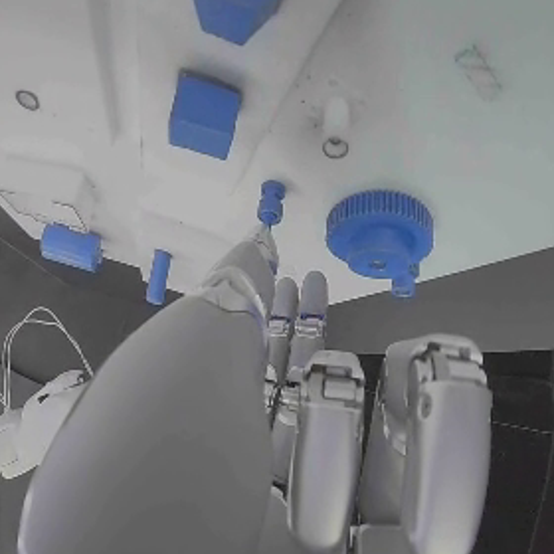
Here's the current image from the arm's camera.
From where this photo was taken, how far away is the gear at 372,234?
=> about 14 cm
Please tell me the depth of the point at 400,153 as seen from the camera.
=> about 11 cm
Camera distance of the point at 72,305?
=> about 84 cm
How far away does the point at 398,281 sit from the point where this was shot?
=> about 17 cm
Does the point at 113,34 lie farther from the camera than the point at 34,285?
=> nope
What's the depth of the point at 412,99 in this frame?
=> about 9 cm
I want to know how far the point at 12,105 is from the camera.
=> about 8 cm
